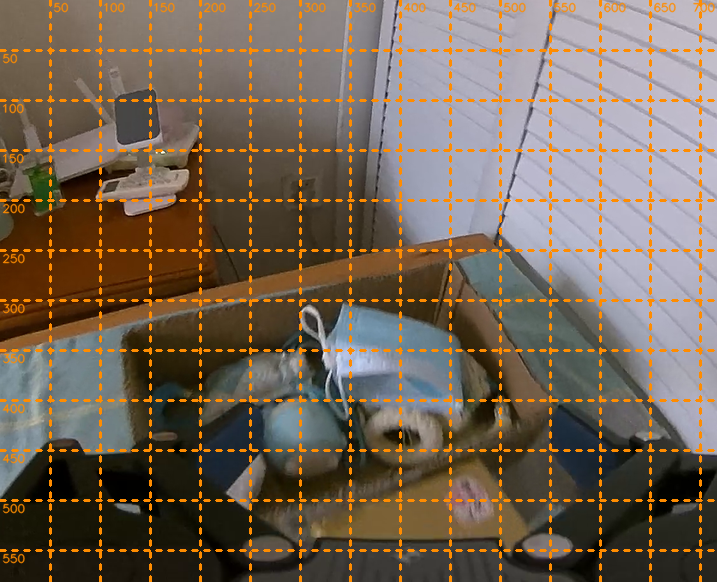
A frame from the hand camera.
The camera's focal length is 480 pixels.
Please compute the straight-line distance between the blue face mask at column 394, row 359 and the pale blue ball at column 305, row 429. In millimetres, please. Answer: Approximately 63 mm
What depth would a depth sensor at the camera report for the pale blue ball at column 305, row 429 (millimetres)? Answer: Approximately 253 mm
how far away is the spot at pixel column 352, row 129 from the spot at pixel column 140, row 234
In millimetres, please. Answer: Approximately 496 mm
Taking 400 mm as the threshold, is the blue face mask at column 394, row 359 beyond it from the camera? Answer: No
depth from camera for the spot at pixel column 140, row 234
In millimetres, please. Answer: Approximately 554 mm
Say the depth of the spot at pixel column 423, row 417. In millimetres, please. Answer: Approximately 264 mm
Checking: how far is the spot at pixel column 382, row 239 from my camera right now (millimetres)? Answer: Approximately 949 mm
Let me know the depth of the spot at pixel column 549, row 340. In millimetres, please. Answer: Approximately 366 mm
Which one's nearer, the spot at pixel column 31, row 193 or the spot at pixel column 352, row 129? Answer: The spot at pixel column 31, row 193
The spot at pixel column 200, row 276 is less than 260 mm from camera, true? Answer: No
